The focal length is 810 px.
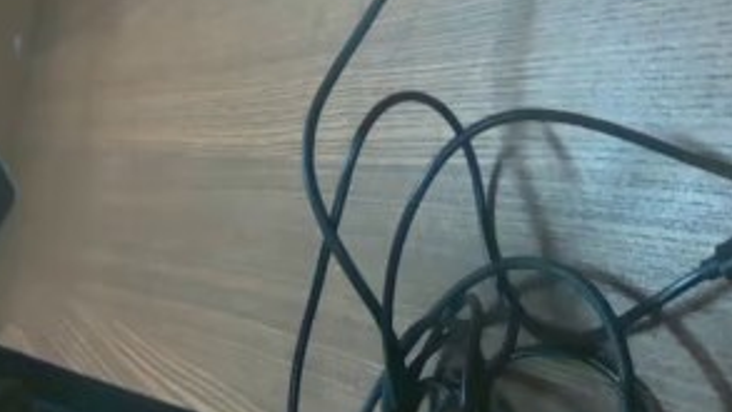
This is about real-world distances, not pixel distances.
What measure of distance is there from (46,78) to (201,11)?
1.233 feet

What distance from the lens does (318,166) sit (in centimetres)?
37.6

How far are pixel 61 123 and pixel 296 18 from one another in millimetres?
423

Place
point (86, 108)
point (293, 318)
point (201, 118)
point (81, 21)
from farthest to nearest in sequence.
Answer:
1. point (81, 21)
2. point (86, 108)
3. point (201, 118)
4. point (293, 318)

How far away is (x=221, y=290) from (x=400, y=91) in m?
0.172

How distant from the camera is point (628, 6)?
0.787 feet

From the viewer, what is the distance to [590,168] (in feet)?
0.809

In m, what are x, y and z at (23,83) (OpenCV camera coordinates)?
(-0.366, -0.133, 0.882)

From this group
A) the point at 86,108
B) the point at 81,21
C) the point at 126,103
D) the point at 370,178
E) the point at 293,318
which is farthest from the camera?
the point at 81,21

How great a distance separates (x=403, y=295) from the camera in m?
0.316

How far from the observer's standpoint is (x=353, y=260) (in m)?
0.345

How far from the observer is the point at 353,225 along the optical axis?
1.142ft

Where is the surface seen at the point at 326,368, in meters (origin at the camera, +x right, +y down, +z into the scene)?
(-0.016, 0.068, 0.354)

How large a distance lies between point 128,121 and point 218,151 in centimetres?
16.4

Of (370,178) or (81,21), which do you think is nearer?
(370,178)

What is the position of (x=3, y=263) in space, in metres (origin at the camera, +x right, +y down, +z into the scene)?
(-0.371, 0.057, 0.863)

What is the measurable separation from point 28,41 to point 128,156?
0.376 meters

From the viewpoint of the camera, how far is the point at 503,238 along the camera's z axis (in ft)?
0.901

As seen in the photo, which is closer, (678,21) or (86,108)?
(678,21)

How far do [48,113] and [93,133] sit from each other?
0.159 metres

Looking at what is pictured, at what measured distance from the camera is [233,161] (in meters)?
0.452

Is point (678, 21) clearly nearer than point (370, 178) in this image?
Yes

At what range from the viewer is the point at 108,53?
664 millimetres
